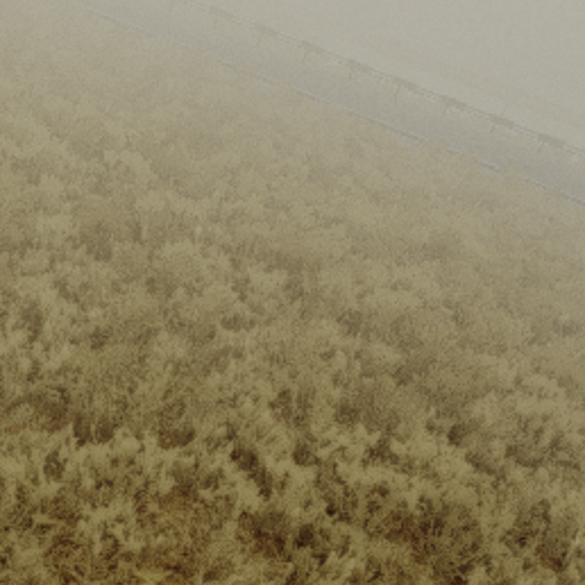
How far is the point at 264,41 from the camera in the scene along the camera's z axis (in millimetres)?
31432

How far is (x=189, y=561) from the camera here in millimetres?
4746

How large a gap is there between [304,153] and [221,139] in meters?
1.91

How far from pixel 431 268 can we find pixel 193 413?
575cm

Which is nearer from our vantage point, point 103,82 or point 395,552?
point 395,552

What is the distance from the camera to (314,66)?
99.7ft

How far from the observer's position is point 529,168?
23.1 metres

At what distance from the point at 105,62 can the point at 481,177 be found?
9.70m

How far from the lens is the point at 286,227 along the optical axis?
9329 mm

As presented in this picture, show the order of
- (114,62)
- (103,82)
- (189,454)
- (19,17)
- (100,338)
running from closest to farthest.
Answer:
(189,454), (100,338), (103,82), (114,62), (19,17)

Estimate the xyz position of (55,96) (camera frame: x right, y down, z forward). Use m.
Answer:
(-3.93, -3.27, 11.74)

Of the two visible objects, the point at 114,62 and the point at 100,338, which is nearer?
the point at 100,338

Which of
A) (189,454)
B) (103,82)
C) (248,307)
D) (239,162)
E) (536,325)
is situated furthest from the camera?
(103,82)

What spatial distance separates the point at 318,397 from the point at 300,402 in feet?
2.35

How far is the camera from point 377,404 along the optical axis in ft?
20.9

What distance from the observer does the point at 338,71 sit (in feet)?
102

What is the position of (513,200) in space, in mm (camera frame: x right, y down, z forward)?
(5072, -2164, 16784)

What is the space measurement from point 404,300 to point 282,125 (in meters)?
8.19

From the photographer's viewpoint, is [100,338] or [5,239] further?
[5,239]

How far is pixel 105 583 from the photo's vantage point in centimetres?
436

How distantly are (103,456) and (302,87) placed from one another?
19.6 m

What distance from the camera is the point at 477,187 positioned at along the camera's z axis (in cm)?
1622

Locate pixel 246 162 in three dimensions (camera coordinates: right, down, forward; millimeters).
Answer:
(-803, -2257, 12261)
